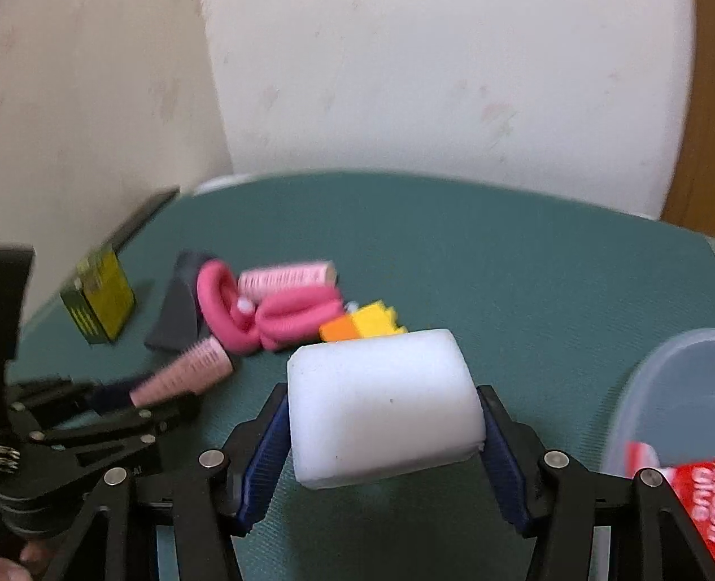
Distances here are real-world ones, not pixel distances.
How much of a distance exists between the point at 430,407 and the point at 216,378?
157mm

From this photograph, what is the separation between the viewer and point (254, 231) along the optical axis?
0.321 metres

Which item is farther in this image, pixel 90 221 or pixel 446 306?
pixel 90 221

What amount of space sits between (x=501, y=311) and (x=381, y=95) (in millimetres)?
434

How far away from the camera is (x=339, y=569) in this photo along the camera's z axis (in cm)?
12.0

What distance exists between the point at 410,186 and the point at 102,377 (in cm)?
31.7

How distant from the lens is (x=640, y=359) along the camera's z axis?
16.0 cm

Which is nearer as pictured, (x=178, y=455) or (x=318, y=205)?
(x=178, y=455)

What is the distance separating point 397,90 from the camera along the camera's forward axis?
47.7 centimetres

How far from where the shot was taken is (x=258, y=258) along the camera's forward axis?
295mm

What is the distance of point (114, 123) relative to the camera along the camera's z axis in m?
0.398

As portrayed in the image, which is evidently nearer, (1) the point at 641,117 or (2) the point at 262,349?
(2) the point at 262,349

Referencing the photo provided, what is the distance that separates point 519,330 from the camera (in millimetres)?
197

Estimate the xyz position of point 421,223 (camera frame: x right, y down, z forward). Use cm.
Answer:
(5.0, -5.4, 27.1)

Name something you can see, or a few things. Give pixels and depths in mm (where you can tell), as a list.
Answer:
- white foam block (384,405): 100 mm
- red glue pack (706,504)
- green table (523,284): 216 mm

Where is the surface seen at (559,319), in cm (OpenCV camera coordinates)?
(12.7, 1.8, 19.3)

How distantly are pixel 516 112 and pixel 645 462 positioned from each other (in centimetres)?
48.7

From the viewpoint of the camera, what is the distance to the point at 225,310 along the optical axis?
213 millimetres
